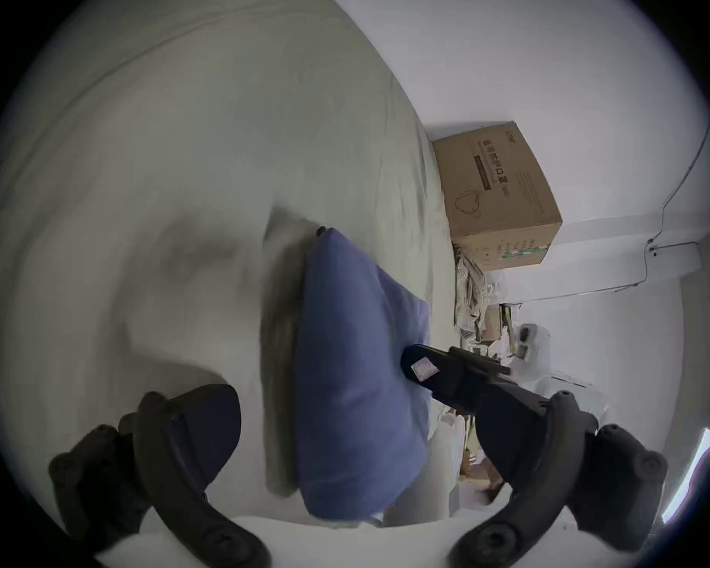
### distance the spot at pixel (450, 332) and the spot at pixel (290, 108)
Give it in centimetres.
The estimated distance from the spot at pixel (290, 108) to the spot at pixel (450, 332) is 61.6 centimetres.

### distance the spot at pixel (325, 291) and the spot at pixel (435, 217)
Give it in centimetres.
The estimated distance from the spot at pixel (435, 217) to the spot at pixel (325, 291) is 56.8 centimetres.

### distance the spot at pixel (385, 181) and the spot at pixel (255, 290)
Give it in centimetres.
The estimated distance from the spot at pixel (255, 290) to the spot at pixel (385, 181) is 25.6 centimetres.

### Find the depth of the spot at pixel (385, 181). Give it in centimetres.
The estimated depth of the spot at pixel (385, 181) from the camera is 29.5 centimetres.

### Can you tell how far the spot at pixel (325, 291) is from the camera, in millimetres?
The spot at pixel (325, 291) has a depth from the camera of 126 millimetres.

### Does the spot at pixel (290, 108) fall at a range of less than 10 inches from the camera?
yep

